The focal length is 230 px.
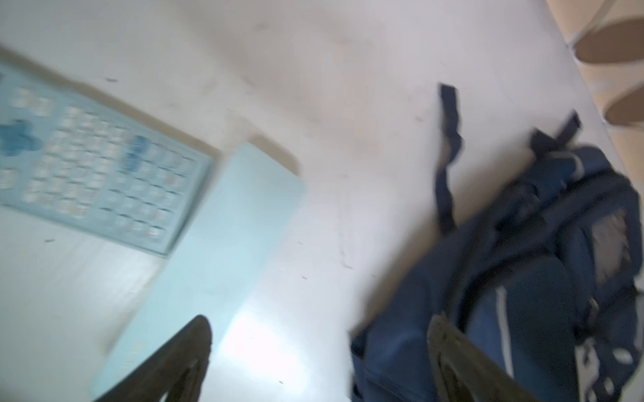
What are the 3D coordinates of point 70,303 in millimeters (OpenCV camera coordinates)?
(-182, 70, 163)

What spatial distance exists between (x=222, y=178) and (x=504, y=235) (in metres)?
0.283

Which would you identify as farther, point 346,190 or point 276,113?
point 346,190

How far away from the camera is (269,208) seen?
20.5 cm

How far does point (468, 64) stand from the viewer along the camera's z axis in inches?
10.99

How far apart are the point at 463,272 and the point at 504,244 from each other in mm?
57

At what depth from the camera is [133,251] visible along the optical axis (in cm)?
17.4

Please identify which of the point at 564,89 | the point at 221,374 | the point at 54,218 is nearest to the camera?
the point at 54,218

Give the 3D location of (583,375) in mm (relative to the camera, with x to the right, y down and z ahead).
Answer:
(296, 184, 258)

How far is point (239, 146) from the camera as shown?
0.195 metres

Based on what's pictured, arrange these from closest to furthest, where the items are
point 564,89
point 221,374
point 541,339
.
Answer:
point 221,374
point 541,339
point 564,89

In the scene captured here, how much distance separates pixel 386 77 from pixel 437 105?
73 mm

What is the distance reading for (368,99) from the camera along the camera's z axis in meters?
0.235

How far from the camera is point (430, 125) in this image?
26.3 centimetres

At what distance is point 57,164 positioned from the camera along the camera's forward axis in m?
0.152

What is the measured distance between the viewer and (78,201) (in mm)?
159

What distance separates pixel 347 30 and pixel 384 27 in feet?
0.147

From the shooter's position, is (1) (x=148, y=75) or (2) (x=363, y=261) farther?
(2) (x=363, y=261)

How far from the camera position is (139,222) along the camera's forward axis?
169mm

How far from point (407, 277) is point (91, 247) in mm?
272

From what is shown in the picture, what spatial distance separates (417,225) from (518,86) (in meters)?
0.240

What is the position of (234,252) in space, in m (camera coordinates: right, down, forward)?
(-0.076, 0.042, 0.198)

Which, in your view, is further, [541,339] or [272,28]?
[541,339]
